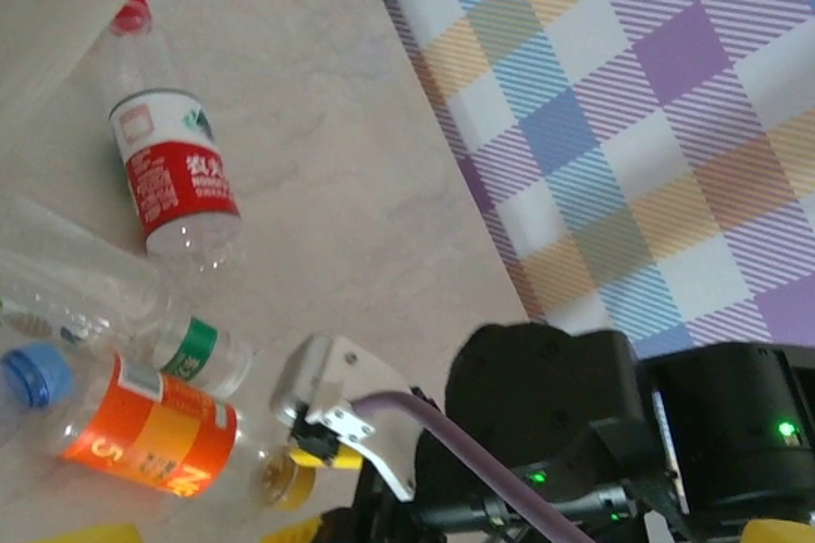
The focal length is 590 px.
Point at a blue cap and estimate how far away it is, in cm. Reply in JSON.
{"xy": [41, 380], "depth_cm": 28.1}
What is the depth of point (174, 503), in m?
0.350
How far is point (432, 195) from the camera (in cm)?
72.6
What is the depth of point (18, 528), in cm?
28.8
